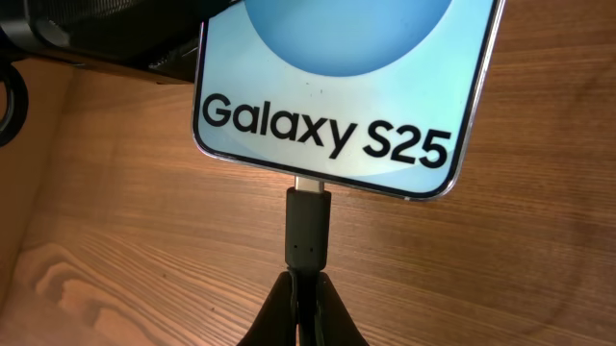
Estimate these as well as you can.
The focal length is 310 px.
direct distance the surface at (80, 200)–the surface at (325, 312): 69 cm.
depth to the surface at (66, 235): 60 cm.
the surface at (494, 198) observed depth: 28 cm.
